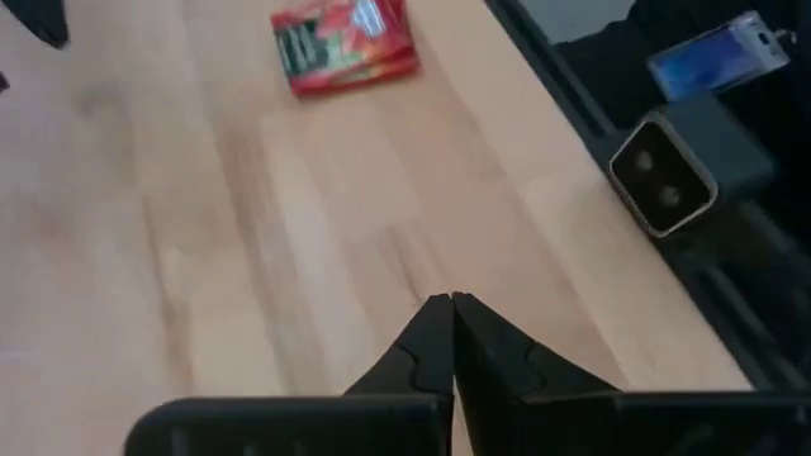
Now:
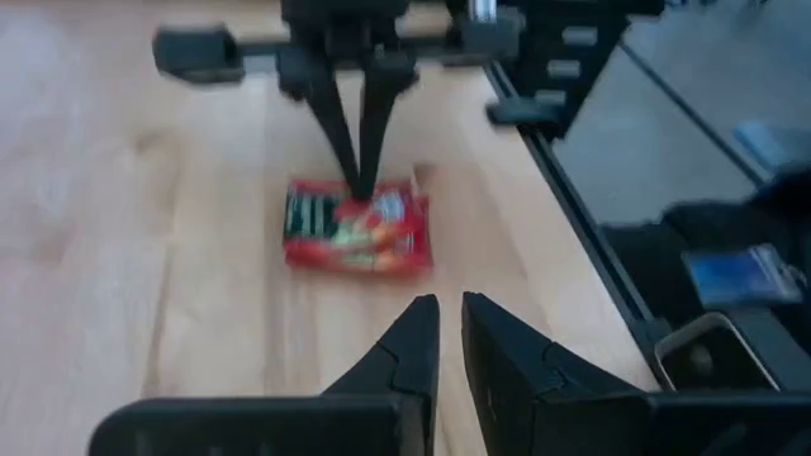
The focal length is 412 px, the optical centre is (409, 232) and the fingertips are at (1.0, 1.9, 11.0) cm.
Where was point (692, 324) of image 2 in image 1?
[637, 128]
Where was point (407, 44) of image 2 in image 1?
out of view
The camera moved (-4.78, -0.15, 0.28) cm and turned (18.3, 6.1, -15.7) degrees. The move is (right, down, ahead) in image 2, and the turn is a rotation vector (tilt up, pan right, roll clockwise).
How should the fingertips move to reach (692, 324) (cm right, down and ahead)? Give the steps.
Match in image 1: (637, 128)
Lens distortion: small
With the camera's turn undone = (637, 128) rotated by (-18.3, -6.1, 15.7) degrees = (583, 318)
Shift in x = 583 − 692 = -109 px
Pixels from centre = 583 − 409 = 174 px
Depth = (focal length × move right − pixels from centre × move ahead) / shift = (412 × (-4.78) − 174 × 0.28) / (-109) = (-1969.36 − 48.72) / (-109) = -2018.08 / (-109) = 18.5 cm
Right of the camera ≈ 12.9 cm
Down from the camera ≈ 4.2 cm
From the fingertips = (right, down, depth) − fingertips = (12.9, 4.2, 18.5) − (1.0, 1.9, 11.0) = (11.9, 2.3, 7.5) cm
Is that point where the fingertips would close? no
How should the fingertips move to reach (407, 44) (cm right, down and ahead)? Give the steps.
Match in image 1: out of view, so can't triangulate
Depth ≈ 22.4 cm
Right of the camera = (x − centre x) × depth / focal length = (407 − 409) × 22.4 / 412 = -0.1 cm
Down from the camera = (y − centre y) × depth / focal length = (44 − 232) × 22.4 / 412 = -10.2 cm
From the fingertips = (right, down, depth) − fingertips = (-0.1, -10.2, 22.4) − (1.0, 1.9, 11.0) = (-1.1, -12.1, 11.4) cm
Is that point where the fingertips would close? no
